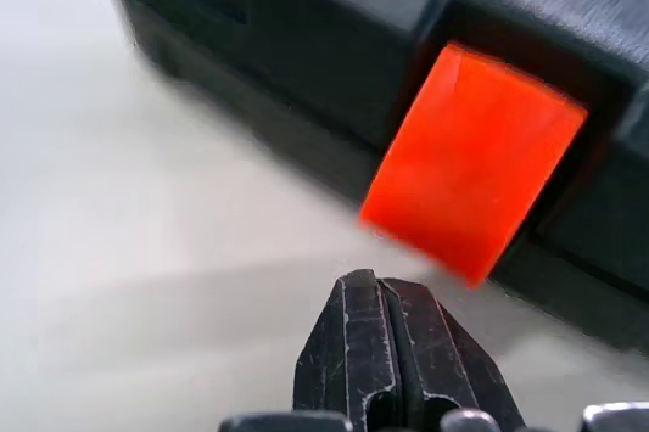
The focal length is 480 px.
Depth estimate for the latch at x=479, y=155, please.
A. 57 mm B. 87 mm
B
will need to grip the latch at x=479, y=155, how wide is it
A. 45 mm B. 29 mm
B
